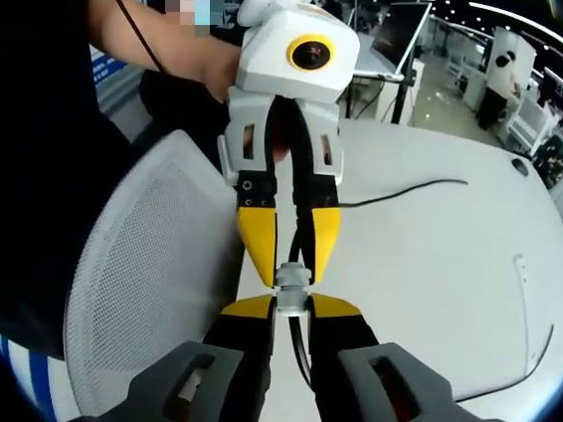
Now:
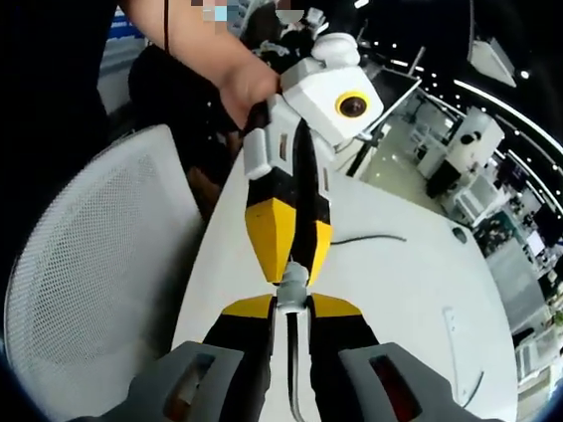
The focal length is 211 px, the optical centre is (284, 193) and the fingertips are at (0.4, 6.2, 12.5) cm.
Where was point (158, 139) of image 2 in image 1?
[177, 145]
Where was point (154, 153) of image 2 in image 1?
[177, 158]
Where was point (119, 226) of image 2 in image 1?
[161, 234]
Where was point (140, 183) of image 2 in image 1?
[171, 189]
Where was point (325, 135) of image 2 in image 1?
[313, 97]
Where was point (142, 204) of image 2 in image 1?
[179, 207]
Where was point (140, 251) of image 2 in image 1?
[188, 250]
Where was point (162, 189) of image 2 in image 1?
[195, 188]
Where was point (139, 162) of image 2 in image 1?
[164, 171]
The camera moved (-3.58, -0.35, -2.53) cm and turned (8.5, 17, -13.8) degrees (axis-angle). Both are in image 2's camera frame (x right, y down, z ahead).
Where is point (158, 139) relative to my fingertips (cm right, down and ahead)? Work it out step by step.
In image 1: (177, 145)
Lens distortion: too large to triangulate
Depth ≈ 25.6 cm
Right of the camera ≈ -18.0 cm
Down from the camera ≈ -7.7 cm
Offset = (right, down, depth) - fingertips = (-18.0, -7.7, 25.6) - (0.4, 6.2, 12.5) = (-18.4, -13.9, 13.1) cm
Between the fingers? no
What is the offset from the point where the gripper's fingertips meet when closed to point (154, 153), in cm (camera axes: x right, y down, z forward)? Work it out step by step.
In image 1: (177, 158)
Lens distortion: too large to triangulate
Depth ≈ 25.8 cm
Right of the camera ≈ -18.7 cm
Down from the camera ≈ -5.8 cm
Offset = (right, down, depth) - fingertips = (-18.7, -5.8, 25.8) - (0.4, 6.2, 12.5) = (-19.1, -12.0, 13.3) cm
Between the fingers? no
